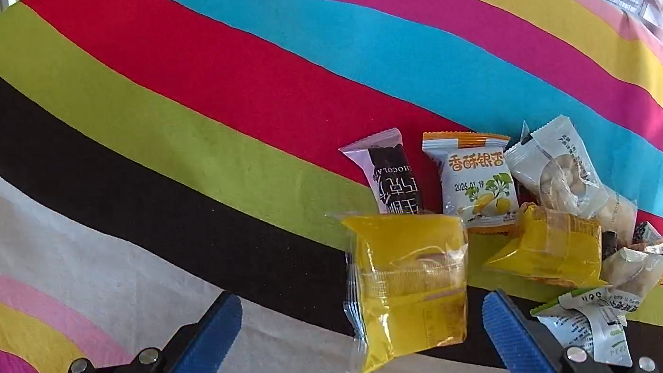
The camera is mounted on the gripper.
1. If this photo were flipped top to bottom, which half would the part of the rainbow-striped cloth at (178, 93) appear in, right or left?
left
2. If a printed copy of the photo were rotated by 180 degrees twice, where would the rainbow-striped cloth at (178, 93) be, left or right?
left
